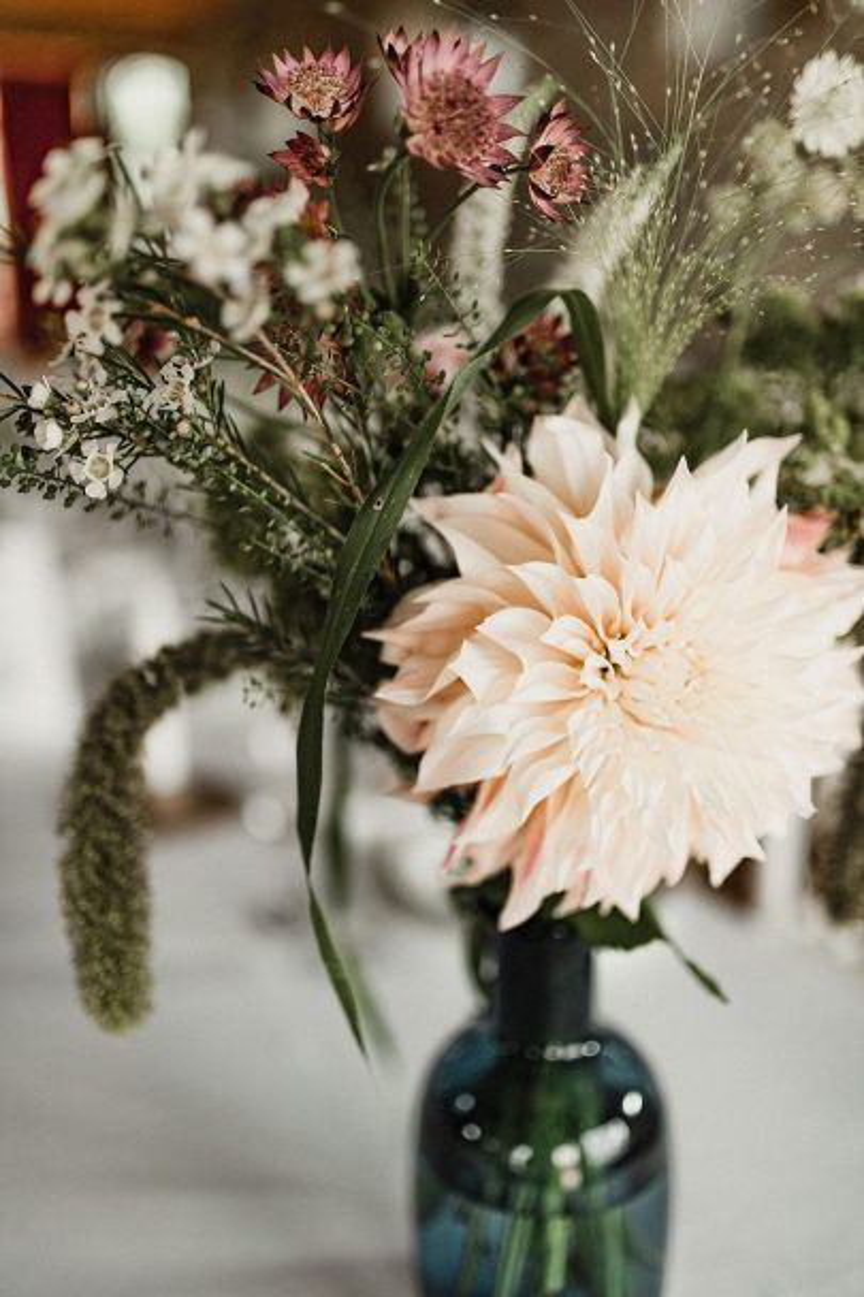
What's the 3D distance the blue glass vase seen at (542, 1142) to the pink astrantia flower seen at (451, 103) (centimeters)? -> ~31.2 centimetres
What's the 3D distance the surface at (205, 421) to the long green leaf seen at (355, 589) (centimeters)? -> ~6.1 centimetres
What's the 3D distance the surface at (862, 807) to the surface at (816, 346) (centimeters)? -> ~15.5 centimetres
